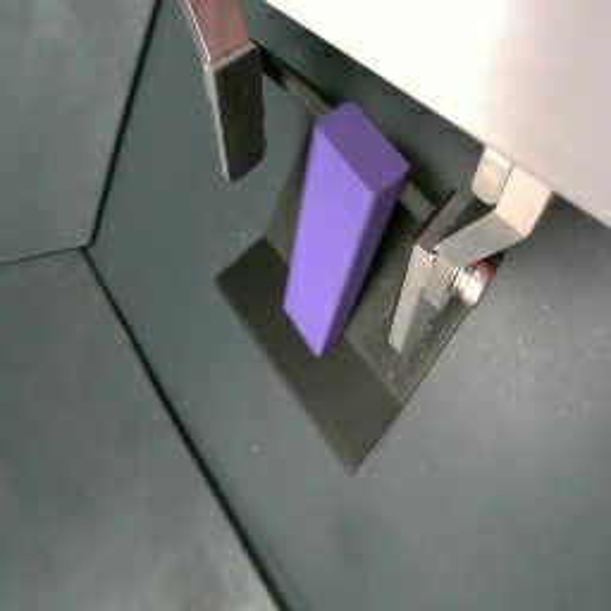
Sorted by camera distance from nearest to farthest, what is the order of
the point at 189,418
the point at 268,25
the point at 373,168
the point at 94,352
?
the point at 373,168 → the point at 268,25 → the point at 189,418 → the point at 94,352

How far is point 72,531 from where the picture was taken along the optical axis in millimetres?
282

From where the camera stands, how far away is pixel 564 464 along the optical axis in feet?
0.560

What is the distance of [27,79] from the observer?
1.003 feet

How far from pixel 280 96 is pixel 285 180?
40 mm

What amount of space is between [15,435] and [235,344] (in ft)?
0.667

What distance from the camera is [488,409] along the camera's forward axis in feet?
0.613

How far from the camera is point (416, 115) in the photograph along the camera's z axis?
19.6 cm

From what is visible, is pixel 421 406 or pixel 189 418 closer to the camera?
pixel 421 406

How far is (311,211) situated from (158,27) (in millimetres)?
229

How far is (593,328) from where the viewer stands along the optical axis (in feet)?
0.530

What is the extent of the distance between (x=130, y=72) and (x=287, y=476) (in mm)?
273

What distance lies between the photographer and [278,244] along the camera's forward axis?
0.790ft

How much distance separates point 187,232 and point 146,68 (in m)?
0.113

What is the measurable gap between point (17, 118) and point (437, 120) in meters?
0.342

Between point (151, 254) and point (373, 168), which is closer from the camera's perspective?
point (373, 168)

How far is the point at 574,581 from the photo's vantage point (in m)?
0.172

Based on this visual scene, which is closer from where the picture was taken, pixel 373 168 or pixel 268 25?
pixel 373 168

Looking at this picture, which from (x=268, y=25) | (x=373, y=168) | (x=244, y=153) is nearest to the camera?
(x=373, y=168)

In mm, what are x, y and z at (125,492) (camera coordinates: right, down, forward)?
(-136, 111, 291)

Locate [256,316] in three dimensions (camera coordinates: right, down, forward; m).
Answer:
(-0.025, 0.005, 0.222)

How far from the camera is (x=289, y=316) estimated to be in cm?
21.8

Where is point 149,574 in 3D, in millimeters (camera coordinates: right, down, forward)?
(-109, 147, 269)
